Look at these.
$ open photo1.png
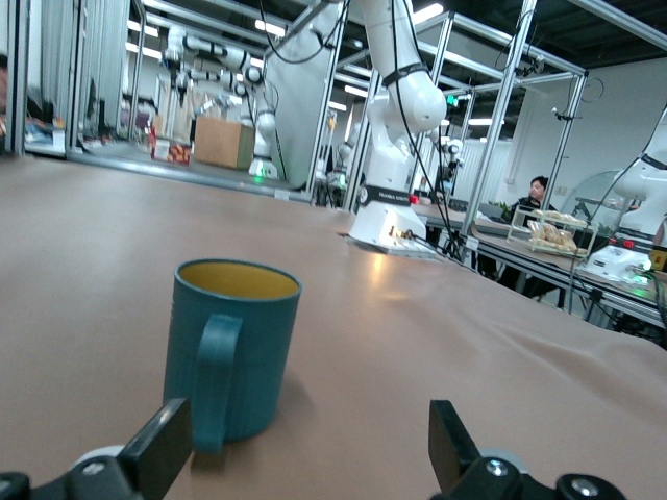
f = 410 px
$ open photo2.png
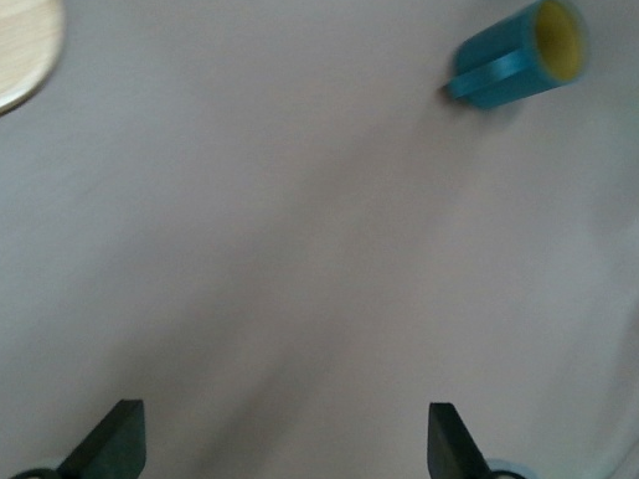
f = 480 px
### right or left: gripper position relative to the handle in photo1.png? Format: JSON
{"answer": "right"}

